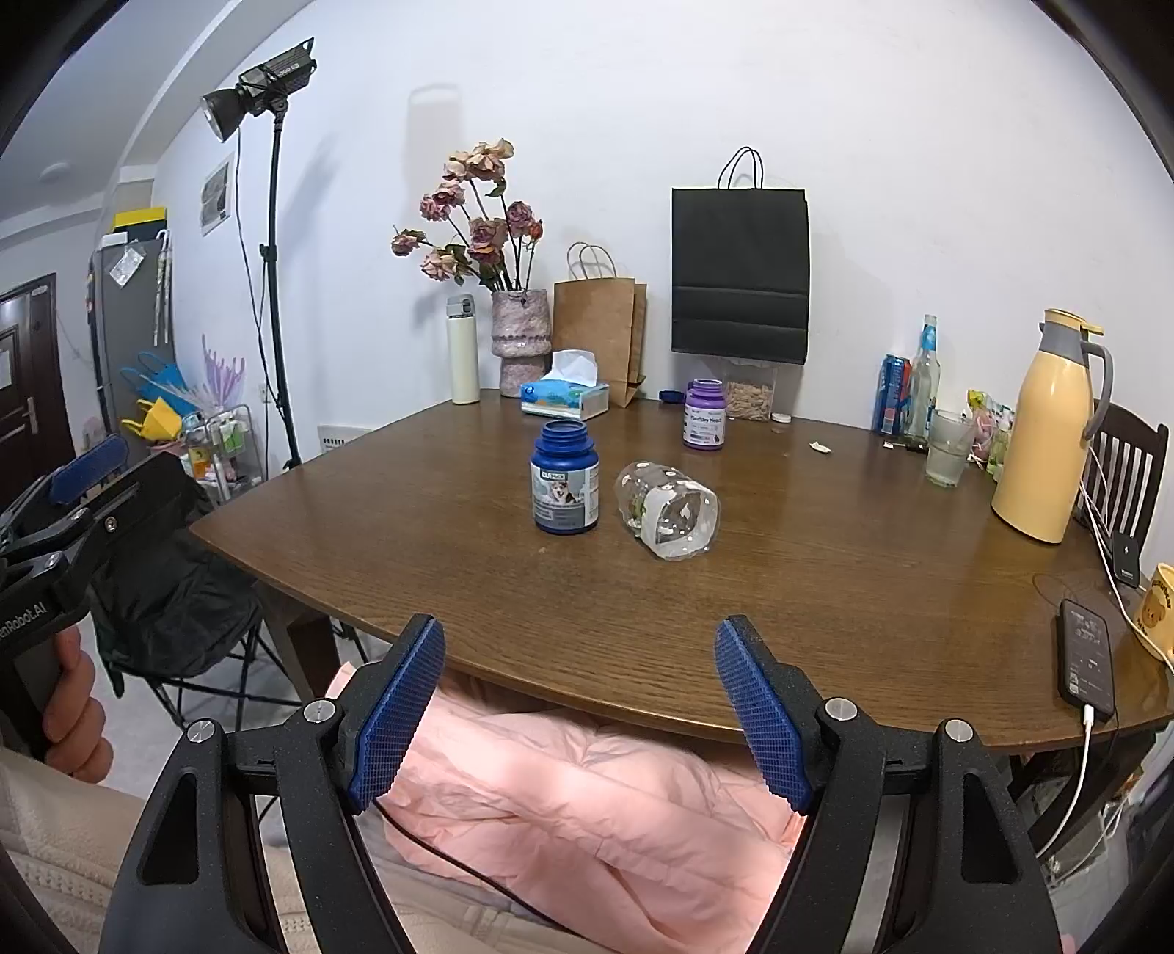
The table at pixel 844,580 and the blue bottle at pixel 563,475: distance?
27.0 cm
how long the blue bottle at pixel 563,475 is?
10.7 cm
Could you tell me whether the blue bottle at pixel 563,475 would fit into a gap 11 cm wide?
Yes
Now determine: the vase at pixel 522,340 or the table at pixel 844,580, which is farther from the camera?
The vase
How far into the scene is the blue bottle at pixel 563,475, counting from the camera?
40.0 cm
